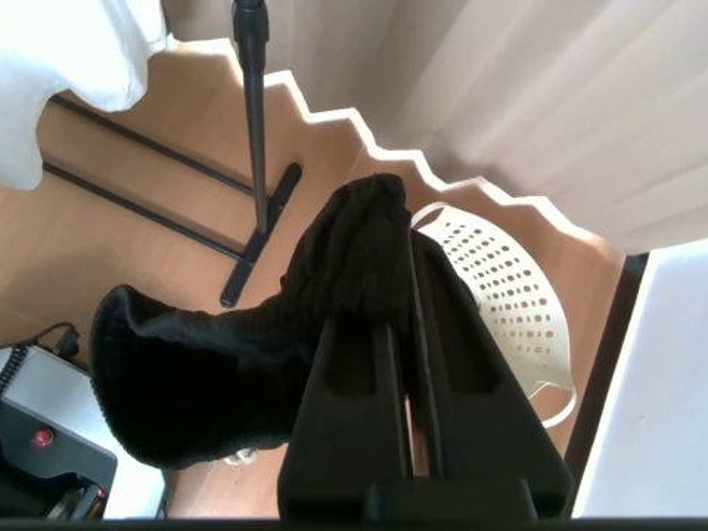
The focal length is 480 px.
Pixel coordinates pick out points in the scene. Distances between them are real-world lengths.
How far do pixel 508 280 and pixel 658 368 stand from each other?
0.409 metres

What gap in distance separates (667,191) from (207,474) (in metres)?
1.188

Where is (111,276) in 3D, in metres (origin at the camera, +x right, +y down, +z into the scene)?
(-0.577, 0.026, 1.140)

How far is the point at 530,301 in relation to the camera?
1054 millimetres

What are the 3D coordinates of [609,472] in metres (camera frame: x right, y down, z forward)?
(0.594, 0.481, 1.105)

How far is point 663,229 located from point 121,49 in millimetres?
1218

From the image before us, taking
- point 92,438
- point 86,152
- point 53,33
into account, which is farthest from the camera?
point 86,152

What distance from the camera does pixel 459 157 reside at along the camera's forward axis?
1218 millimetres

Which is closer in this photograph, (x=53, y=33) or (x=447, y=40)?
(x=53, y=33)

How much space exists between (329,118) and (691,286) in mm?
982

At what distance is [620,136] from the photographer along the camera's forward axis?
90.9cm

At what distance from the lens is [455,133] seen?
1132 millimetres

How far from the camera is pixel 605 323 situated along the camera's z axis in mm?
1334

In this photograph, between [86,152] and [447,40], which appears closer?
[447,40]

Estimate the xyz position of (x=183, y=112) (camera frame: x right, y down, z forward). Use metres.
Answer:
(-0.439, -0.394, 1.236)

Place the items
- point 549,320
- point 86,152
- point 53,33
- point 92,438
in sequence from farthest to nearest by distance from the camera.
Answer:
point 86,152 → point 549,320 → point 92,438 → point 53,33

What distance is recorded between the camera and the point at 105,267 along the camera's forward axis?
1142 millimetres

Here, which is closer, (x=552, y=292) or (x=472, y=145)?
(x=552, y=292)

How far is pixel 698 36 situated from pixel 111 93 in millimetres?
923

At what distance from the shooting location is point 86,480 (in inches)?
33.45

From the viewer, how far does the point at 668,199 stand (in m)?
1.035

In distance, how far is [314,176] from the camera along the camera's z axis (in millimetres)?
1269

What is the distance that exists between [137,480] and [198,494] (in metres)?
0.275
